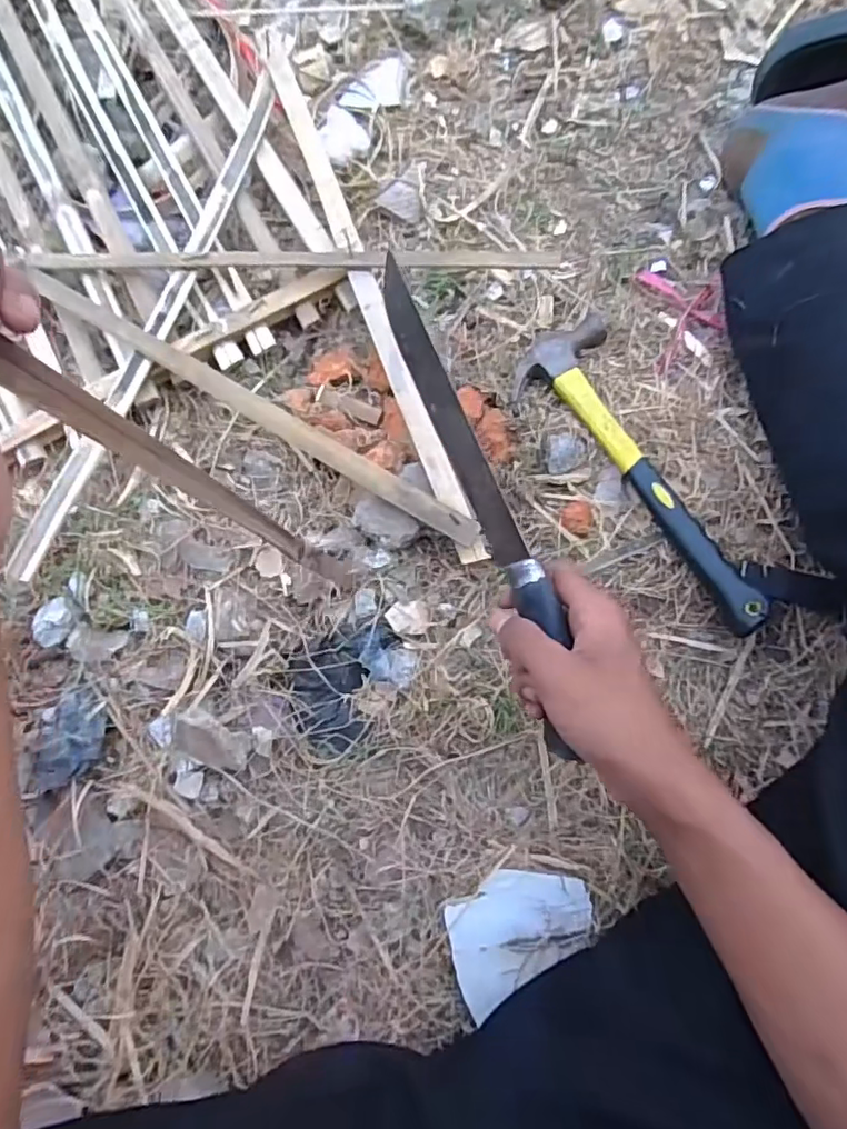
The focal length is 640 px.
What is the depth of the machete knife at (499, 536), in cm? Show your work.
Edges: (388, 251), (578, 762)
True span across the line of sight ~ 31.4 cm
Apparent span = sqrt((578 - 388)**2 + (762 - 251)**2) = 545 px
Depth = focal length * true span / apparent span = 640 * 31.4 / 545 = 36.9 cm
